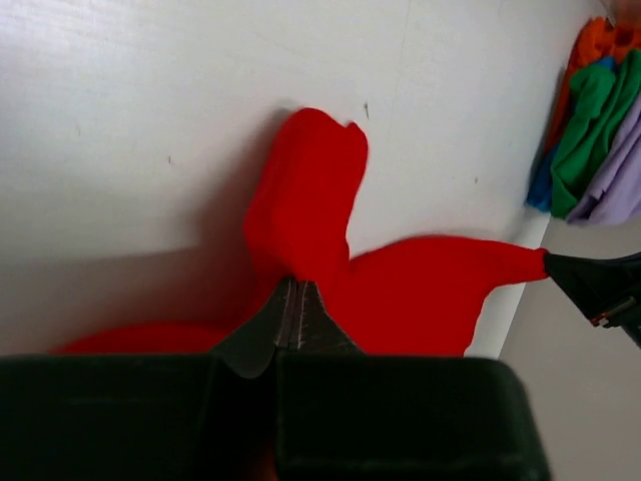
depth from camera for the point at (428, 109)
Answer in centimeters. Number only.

27.6

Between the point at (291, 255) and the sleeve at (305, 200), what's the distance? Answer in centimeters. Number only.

2.9

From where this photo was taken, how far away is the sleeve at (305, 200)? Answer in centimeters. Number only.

18.2

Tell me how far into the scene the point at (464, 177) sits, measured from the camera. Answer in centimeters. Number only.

36.4

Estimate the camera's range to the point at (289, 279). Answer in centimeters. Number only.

14.7

